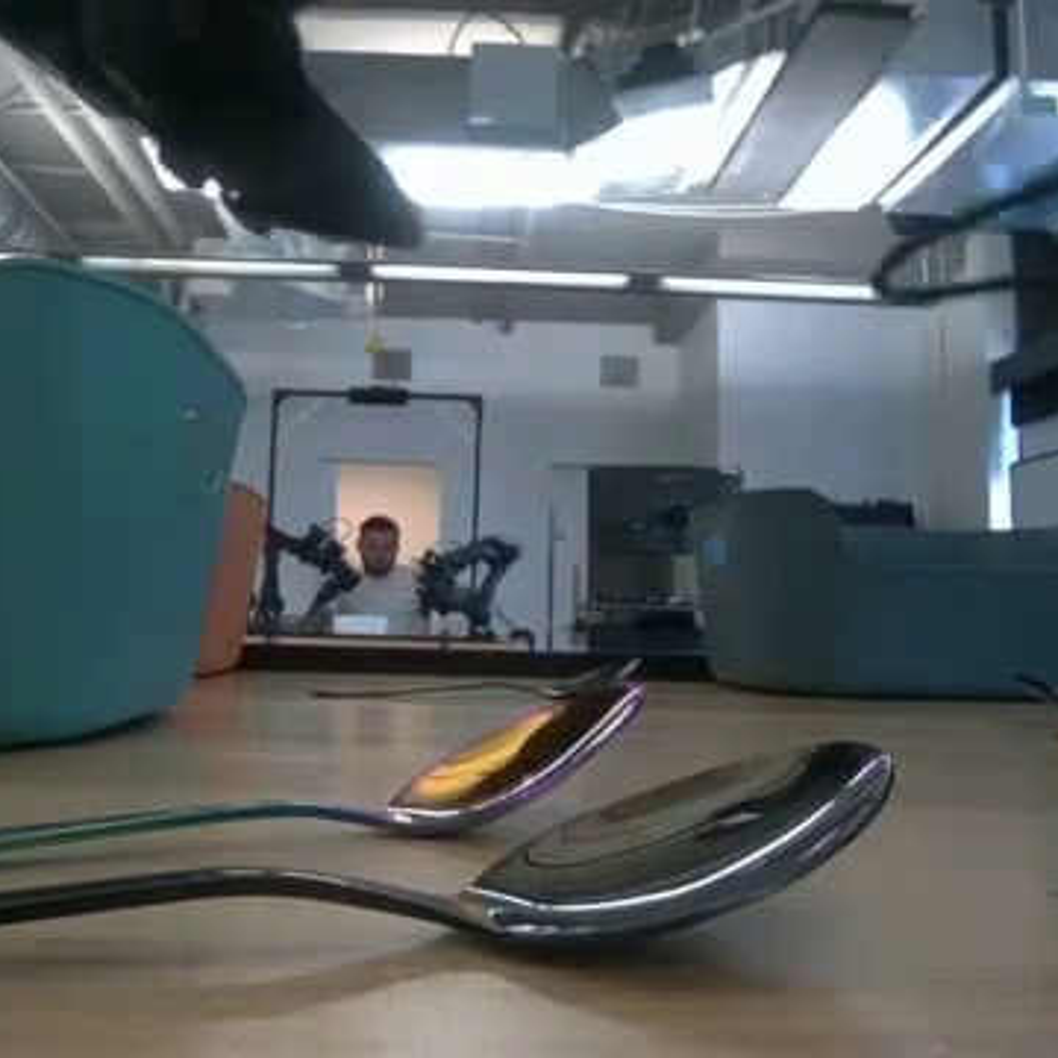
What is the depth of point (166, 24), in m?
0.278
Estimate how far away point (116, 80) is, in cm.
27.8
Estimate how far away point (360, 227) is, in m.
0.380
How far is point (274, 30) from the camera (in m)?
0.317
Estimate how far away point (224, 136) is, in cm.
33.0
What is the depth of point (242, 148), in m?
0.333
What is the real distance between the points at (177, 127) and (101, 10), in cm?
9.6
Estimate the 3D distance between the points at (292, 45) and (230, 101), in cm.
3.0
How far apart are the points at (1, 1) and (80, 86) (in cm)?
3.7
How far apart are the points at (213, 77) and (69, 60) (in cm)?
7.1
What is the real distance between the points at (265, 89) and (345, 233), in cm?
6.3
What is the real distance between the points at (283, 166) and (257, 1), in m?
0.081
